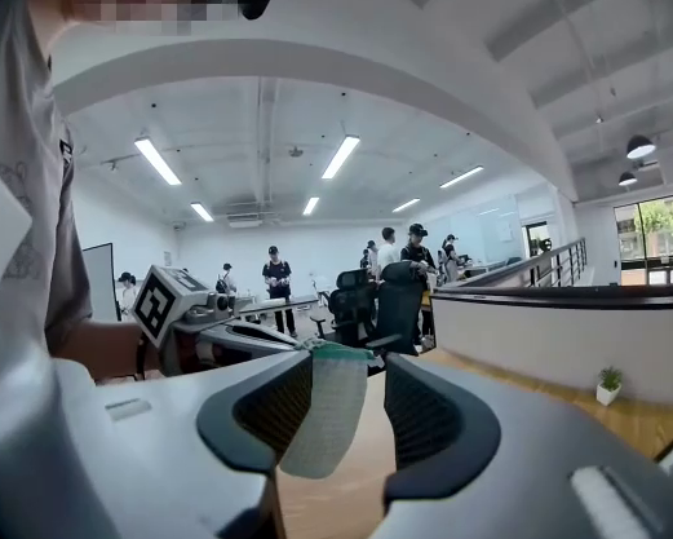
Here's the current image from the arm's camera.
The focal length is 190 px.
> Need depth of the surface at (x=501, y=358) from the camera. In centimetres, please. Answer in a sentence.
It's about 52cm away.
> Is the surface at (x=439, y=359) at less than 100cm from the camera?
yes
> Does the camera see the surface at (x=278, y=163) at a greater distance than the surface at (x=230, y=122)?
yes
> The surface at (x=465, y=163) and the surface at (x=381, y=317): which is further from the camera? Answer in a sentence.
My answer is the surface at (x=465, y=163).
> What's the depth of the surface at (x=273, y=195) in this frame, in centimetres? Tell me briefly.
About 541cm.
